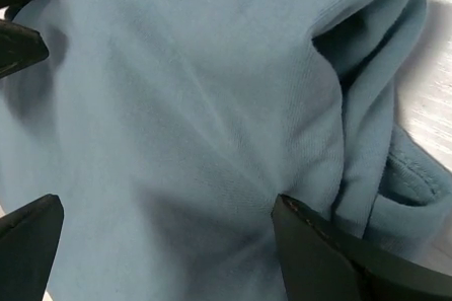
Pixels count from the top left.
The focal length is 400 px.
From the wrist camera, does the cloth seen at x=215, y=80 show up left or right of the gripper?
Answer:
right
